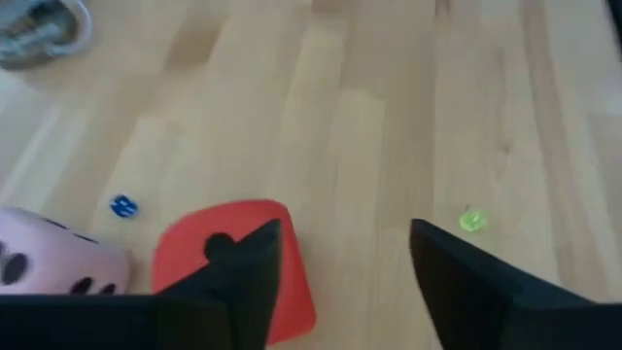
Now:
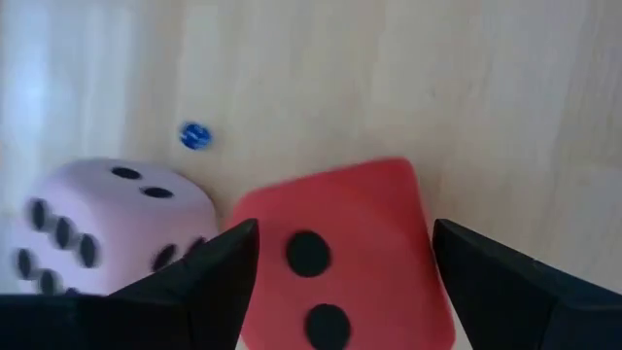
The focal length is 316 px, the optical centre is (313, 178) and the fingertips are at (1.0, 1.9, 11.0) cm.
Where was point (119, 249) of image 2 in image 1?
[48, 270]
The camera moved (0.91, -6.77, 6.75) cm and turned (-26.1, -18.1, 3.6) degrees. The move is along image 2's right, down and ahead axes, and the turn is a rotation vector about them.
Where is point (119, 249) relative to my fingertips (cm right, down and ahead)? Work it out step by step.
In image 1: (48, 270)
Lens distortion: small
With the camera's turn undone = (48, 270) rotated by (26.1, 18.1, -3.6) degrees = (192, 130)
Disparity in y = 130 − 249 = -119 px
Pixels from centre = 130 − 178 = -48 px
Depth = (focal length × move down − pixels from centre × move ahead) / disparity = (316 × (-6.77) − (-48) × 6.75) / (-119) = (-2139.32 − (-324)) / (-119) = -1815.32 / (-119) = 15.3 cm
Right of the camera = (x − centre x) × depth / focal length = (119 − 313) × 15.3 / 316 = -9.4 cm
Down from the camera = (y − centre y) × depth / focal length = (249 − 178) × 15.3 / 316 = 3.4 cm
Offset = (right, down, depth) − fingertips = (-9.4, 3.4, 15.3) − (1.0, 1.9, 11.0) = (-10.4, 1.5, 4.3) cm
Would closing now pinch that exact spot? no
